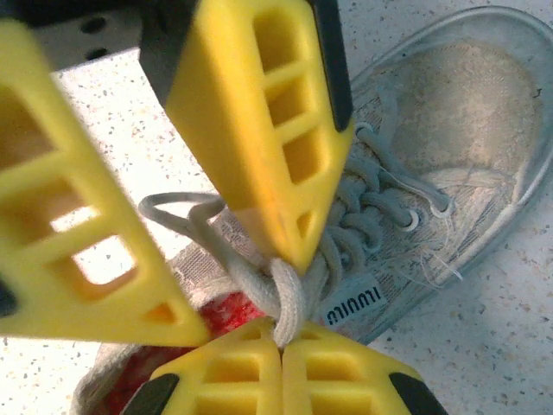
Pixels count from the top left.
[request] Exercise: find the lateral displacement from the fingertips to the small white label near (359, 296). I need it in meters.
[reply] 0.029 right
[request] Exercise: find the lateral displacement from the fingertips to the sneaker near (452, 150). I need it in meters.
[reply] 0.073 right
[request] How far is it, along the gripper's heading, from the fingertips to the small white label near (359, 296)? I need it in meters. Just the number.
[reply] 0.030
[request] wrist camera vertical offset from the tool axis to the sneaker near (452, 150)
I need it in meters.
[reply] 0.032 up
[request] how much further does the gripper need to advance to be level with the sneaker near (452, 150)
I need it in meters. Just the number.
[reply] 0.072
